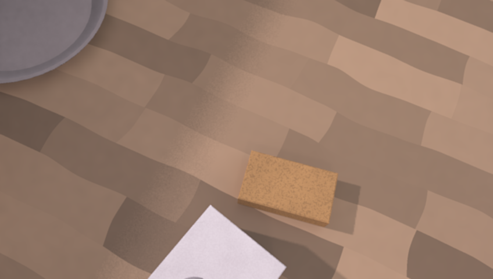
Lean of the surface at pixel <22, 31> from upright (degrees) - 90°
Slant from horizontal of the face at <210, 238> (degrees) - 0°
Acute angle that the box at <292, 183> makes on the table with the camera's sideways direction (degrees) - 15°
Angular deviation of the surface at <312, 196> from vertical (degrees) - 90°
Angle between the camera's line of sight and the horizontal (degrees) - 68°
